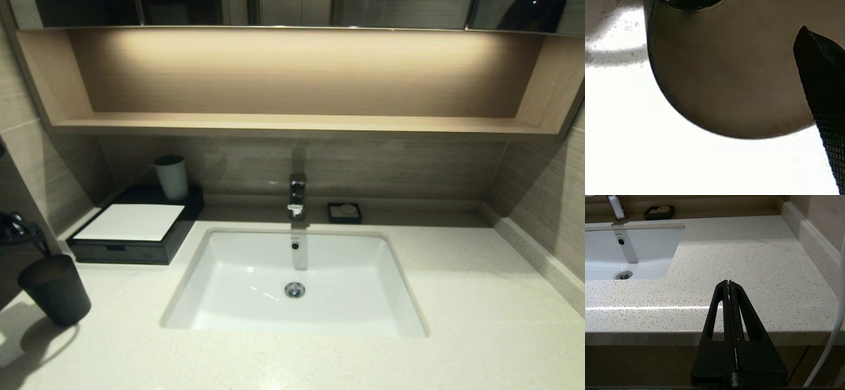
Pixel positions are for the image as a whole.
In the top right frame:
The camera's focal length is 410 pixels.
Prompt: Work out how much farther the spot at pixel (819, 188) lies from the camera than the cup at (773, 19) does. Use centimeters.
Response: 14.5 cm

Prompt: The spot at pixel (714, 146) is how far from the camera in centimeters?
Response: 29.6 cm

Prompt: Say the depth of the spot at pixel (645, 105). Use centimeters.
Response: 26.5 cm

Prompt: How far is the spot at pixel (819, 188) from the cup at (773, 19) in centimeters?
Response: 18.6 cm

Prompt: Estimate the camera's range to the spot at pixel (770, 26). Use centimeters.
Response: 19.8 cm

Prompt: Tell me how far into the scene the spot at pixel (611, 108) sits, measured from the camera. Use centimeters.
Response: 26.0 cm

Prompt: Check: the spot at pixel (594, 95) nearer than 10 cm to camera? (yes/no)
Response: no

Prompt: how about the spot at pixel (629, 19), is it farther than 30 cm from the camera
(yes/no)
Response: no

